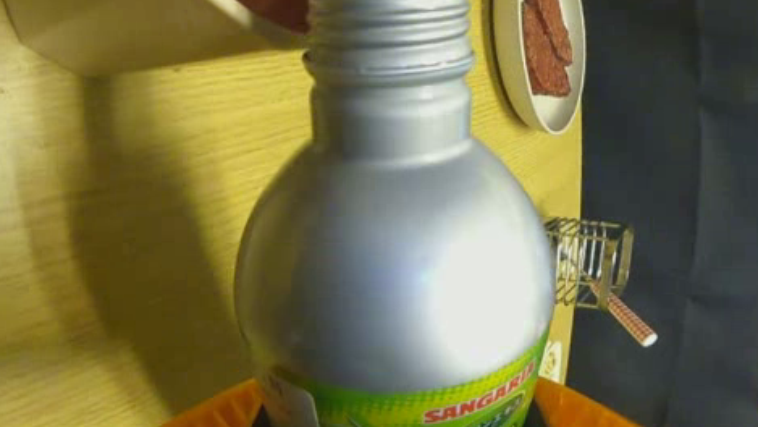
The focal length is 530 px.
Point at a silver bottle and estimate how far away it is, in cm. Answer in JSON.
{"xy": [398, 251], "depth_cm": 7.9}
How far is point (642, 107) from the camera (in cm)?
67.5
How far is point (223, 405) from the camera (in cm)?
11.9
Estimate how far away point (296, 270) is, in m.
0.081
